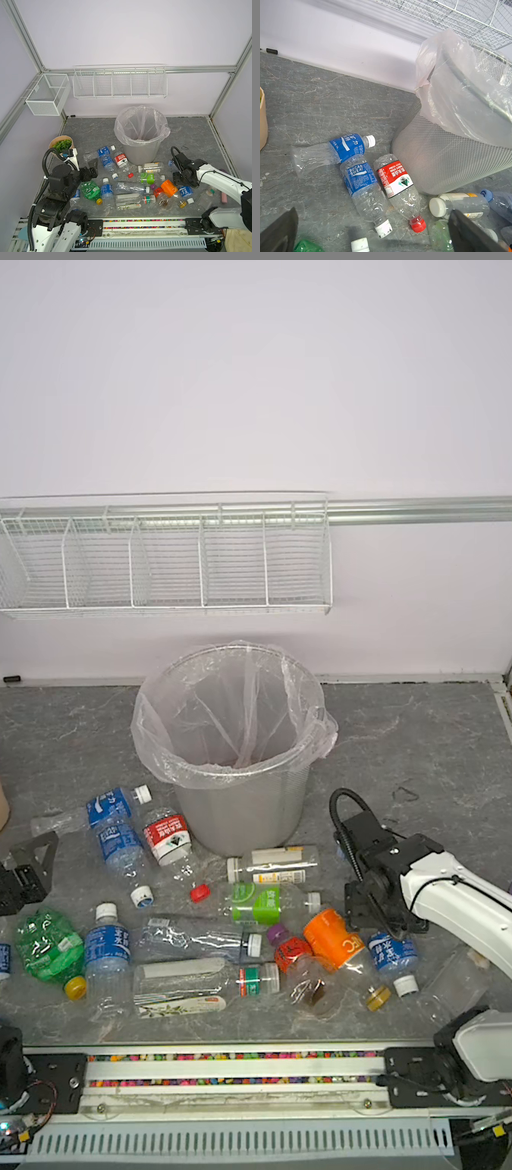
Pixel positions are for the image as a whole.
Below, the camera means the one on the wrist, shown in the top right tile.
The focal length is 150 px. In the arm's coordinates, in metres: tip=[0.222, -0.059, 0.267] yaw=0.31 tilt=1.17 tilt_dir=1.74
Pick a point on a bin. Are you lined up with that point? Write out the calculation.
Bin: at (442, 164)
Going straight down, the gripper lands at: (324, 251)
Gap right in the picture ≈ 0.202 m
Gap up in the picture ≈ 0.130 m
Picture right, in the arm's axes = (cos(yaw), sin(yaw)) = (cos(0.31), sin(0.31)) = (0.952, 0.305)
Picture up, in the arm's axes = (-sin(yaw), cos(yaw)) = (-0.305, 0.952)
Move = gap right * picture right + gap up * picture up = 0.202 * (0.952, 0.305) + 0.130 * (-0.305, 0.952) = (0.153, 0.185) m
Target = tip + move = (0.222, -0.059) + (0.153, 0.185) = (0.375, 0.126) m
Length of the move = sqrt(0.153^2 + 0.185^2) = 0.240 m
Lined up (within 0.02 m)? 0.240 >= 0.02, so no
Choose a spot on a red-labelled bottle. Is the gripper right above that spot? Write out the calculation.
Red-labelled bottle: at (395, 181)
Going straight down, the gripper lands at: (324, 251)
Gap right in the picture ≈ 0.134 m
Gap up in the picture ≈ 0.121 m
Picture right, in the arm's axes = (cos(yaw), sin(yaw)) = (cos(0.31), sin(0.31)) = (0.952, 0.305)
Picture up, in the arm's axes = (-sin(yaw), cos(yaw)) = (-0.305, 0.952)
Move = gap right * picture right + gap up * picture up = 0.134 * (0.952, 0.305) + 0.121 * (-0.305, 0.952) = (0.091, 0.156) m
Target = tip + move = (0.222, -0.059) + (0.091, 0.156) = (0.313, 0.097) m
Length of the move = sqrt(0.091^2 + 0.156^2) = 0.181 m
Lined up (within 0.02 m)? 0.181 >= 0.02, so no
